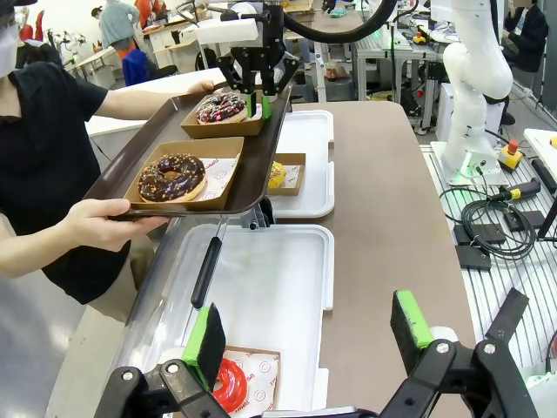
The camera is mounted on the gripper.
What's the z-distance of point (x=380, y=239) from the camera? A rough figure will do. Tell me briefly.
It's about 23 inches away.

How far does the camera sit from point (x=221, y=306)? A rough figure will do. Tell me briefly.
I'd estimate 21 inches.

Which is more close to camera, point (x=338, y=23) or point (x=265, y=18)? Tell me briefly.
Point (x=265, y=18), by the look of it.

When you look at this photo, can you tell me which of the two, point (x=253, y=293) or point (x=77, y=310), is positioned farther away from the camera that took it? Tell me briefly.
That's point (x=77, y=310).

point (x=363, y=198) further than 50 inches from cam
no

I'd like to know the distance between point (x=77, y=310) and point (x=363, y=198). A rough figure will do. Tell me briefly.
The distance is about 72 inches.

